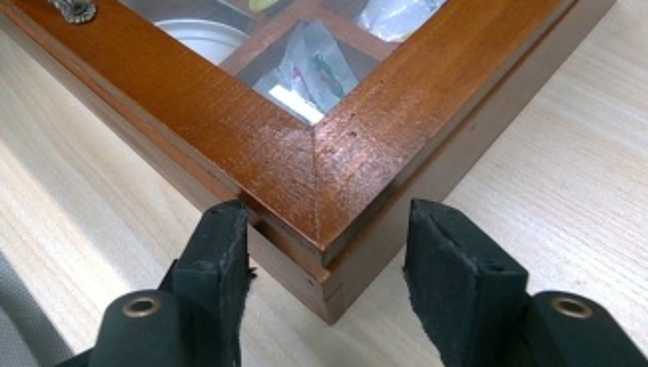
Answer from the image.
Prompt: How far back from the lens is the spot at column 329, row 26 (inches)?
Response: around 5.5 in

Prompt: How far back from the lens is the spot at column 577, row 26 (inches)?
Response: around 6.5 in

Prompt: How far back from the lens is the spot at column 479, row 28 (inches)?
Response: around 4.1 in

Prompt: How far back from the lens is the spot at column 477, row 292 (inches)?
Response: around 2.7 in

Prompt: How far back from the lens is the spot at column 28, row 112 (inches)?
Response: around 7.8 in

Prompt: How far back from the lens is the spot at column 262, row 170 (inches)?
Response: around 3.4 in

